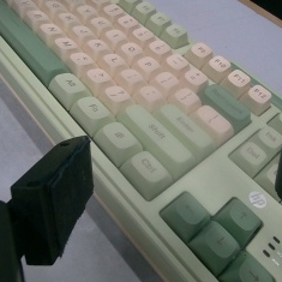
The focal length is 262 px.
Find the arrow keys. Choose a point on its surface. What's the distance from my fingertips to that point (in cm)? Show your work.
Where the fingertips would meet: pixel (184, 159), depth ≈ 11.2 cm
Arrow keys: pixel (222, 235), depth ≈ 11.6 cm
Forward = object depth - fingertip depth = 11.6 - 11.2 = 0.4 cm
Right of the fingertips ≈ 1.7 cm
Down from the fingertips ≈ 3.5 cm
Distance = √(forward² + right² + down²) = √(0.4² + 1.7² + 3.5²) = 3.9 cm
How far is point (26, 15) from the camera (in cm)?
18.6
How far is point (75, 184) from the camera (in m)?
0.080
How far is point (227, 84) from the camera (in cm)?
18.8
